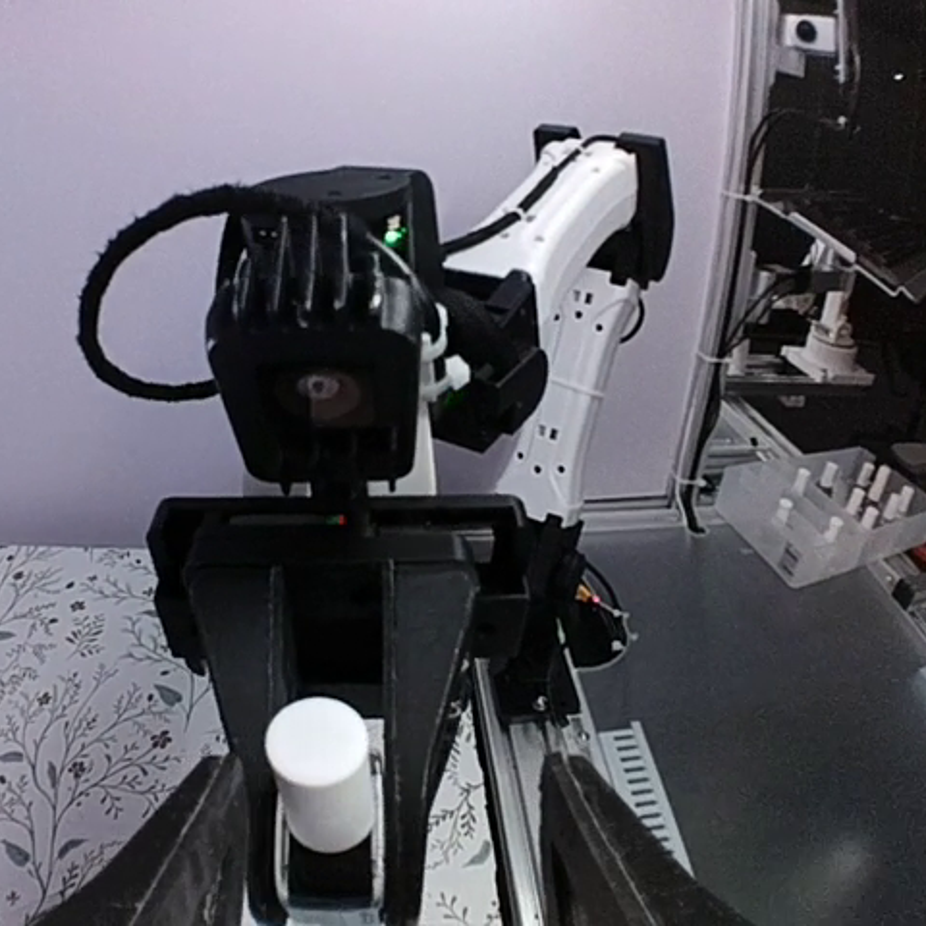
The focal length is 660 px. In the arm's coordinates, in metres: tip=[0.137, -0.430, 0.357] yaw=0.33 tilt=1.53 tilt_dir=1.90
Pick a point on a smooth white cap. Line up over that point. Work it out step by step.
Smooth white cap: pixel (317, 747)
Going straight down, the gripper lands at: (393, 863)
Error right in the picture ≈ -0.011 m
Error up in the picture ≈ 0.002 m
Picture right, in the arm's axes = (cos(yaw), sin(yaw)) = (cos(0.33), sin(0.33)) = (0.946, 0.324)
Picture up, in the arm's axes = (-sin(yaw), cos(yaw)) = (-0.324, 0.946)
Move = error right × picture right + error up × picture up = -0.011 × (0.946, 0.324) + 0.002 × (-0.324, 0.946) = (-0.011, -0.002) m
Goal = tip + move = (0.137, -0.430) + (-0.011, -0.002) = (0.126, -0.432) m
Length of the move = √((-0.011)² + (-0.002)²) = 0.011 m
Lined up before the move (within 0.02 m)? 0.011 < 0.02, so yes
